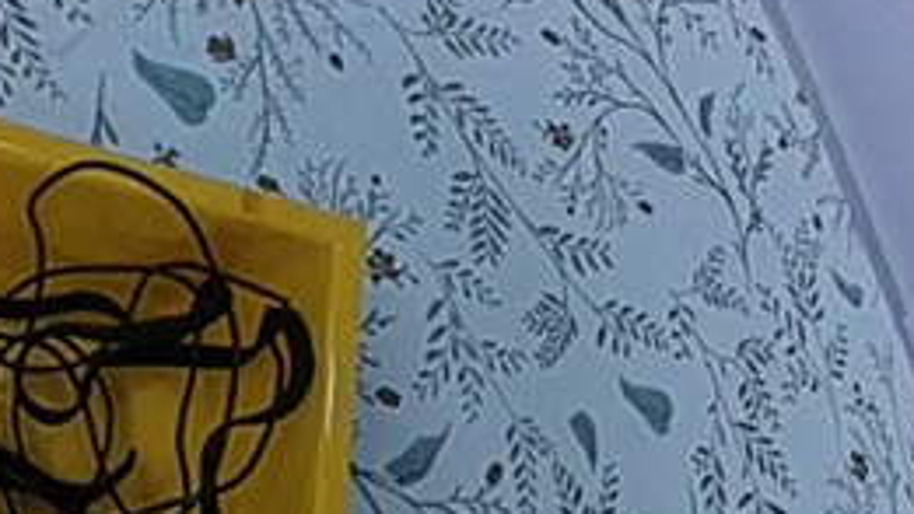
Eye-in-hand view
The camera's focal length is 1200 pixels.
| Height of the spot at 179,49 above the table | 0.000 meters |
